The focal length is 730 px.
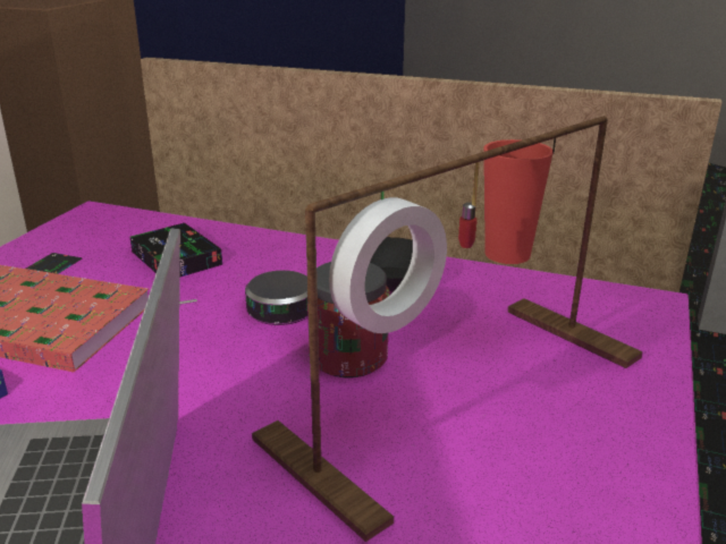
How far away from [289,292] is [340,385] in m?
0.156

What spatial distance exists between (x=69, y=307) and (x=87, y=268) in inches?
6.25

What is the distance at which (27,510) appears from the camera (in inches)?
22.85

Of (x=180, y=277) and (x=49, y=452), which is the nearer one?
(x=49, y=452)

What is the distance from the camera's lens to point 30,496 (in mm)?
595

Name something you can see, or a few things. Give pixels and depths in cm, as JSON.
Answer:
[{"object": "can", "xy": [277, 297], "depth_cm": 85.6}, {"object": "cup", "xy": [514, 200], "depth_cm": 70.3}, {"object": "box", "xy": [192, 249], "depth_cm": 99.5}]

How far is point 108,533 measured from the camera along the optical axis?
1.169 ft

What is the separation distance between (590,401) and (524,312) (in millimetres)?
164

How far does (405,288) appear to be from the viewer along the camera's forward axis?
24.09 inches

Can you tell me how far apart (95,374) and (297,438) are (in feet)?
0.832

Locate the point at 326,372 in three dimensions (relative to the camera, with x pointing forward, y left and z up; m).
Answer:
(0.770, 0.039, -0.106)

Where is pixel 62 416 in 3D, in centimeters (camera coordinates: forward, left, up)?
(70.9, 29.4, -14.2)

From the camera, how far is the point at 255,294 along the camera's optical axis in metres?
0.864

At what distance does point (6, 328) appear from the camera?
812mm

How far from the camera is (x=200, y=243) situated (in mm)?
1015

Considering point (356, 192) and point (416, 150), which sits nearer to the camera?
point (356, 192)

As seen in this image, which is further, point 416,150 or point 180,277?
point 416,150

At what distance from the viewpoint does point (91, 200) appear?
7.959 feet
